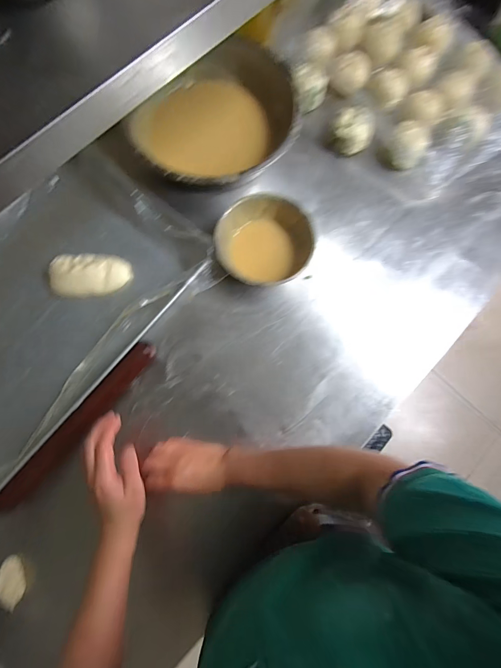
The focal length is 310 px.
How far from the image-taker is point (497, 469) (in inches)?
52.03

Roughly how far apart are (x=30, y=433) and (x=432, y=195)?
86.2 cm

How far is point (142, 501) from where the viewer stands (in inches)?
16.20

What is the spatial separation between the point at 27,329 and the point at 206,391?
33.7 centimetres

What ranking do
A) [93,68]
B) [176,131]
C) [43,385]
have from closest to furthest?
[93,68] < [43,385] < [176,131]

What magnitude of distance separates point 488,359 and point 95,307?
1664mm

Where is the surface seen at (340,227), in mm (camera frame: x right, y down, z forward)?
(179, -213, 616)

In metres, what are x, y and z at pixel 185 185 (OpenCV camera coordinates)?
(-0.111, -0.254, 0.531)

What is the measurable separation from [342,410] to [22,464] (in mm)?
515

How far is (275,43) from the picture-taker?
62.7 centimetres

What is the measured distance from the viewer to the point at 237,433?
20.49 inches

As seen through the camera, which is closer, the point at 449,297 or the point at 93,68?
the point at 93,68

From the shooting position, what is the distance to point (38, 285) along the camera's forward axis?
557mm

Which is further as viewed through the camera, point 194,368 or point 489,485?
point 489,485

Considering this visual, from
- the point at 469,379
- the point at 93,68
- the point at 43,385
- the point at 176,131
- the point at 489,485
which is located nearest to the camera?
the point at 93,68

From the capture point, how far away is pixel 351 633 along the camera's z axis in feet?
0.620

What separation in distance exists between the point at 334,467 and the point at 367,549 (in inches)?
3.38

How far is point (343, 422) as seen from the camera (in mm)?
523

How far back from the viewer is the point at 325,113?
676 mm

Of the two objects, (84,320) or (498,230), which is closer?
(84,320)

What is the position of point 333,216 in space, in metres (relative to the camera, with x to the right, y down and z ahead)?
(0.165, -0.235, 0.619)

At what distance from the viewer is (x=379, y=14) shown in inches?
27.09

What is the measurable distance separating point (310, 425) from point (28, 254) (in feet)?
2.028
